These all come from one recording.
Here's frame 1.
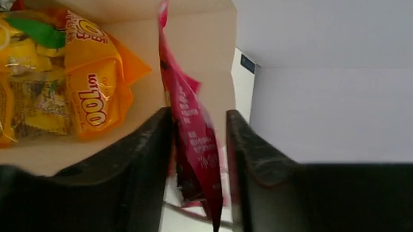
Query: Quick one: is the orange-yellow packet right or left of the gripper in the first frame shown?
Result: left
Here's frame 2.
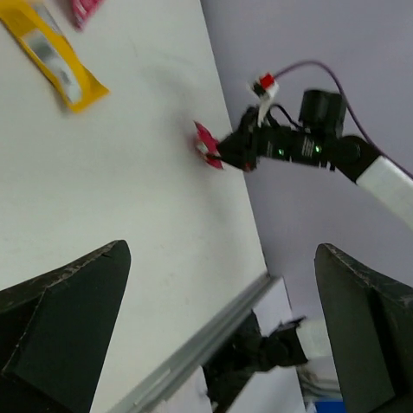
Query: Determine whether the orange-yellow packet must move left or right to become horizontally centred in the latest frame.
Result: right
